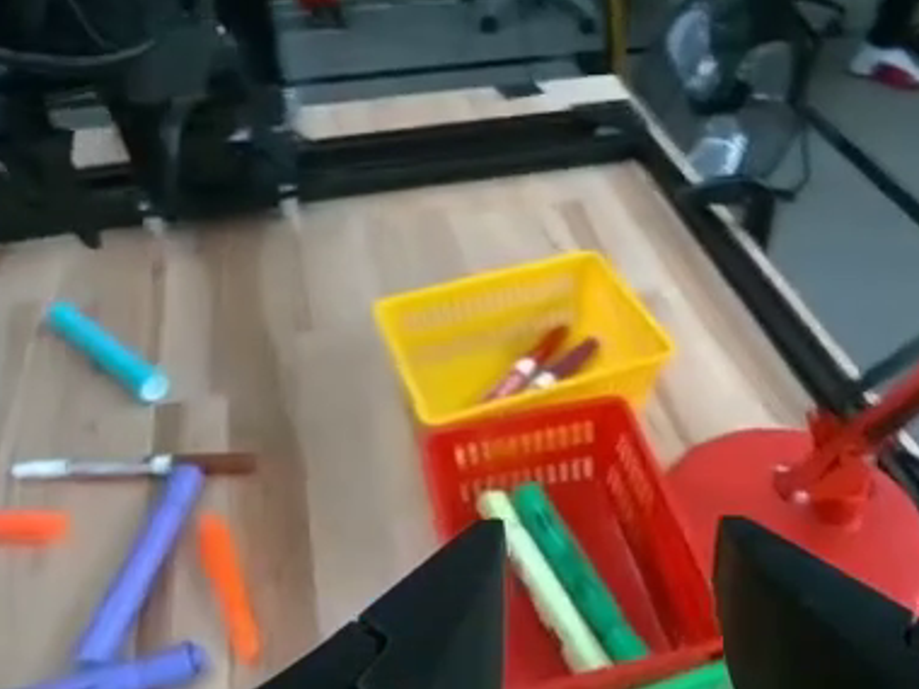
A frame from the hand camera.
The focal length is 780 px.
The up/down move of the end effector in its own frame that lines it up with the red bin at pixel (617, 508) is 15 centimetres down.
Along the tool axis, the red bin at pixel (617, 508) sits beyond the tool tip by 29 centimetres.
